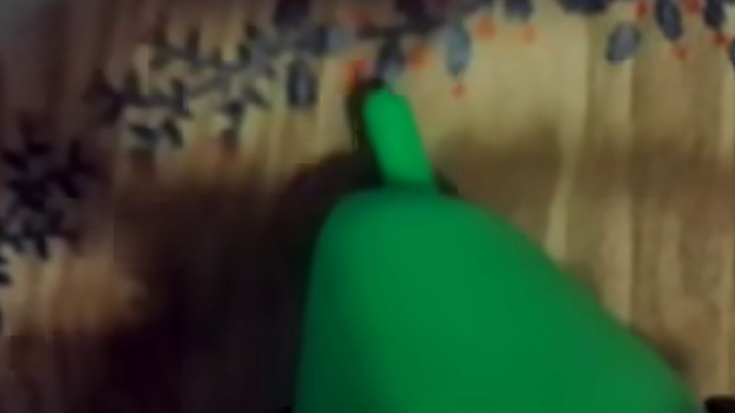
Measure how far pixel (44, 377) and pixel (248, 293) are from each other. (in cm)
Roughly 4.0 centimeters.
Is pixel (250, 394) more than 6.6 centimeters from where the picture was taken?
Yes
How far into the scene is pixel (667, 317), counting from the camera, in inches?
I'd estimate 6.0 inches.
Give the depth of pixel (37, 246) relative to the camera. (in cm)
Roughly 13.1 centimeters from the viewpoint.
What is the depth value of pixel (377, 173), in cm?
Looks like 13.7 centimeters.
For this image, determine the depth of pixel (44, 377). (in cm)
13.6 centimeters, roughly.
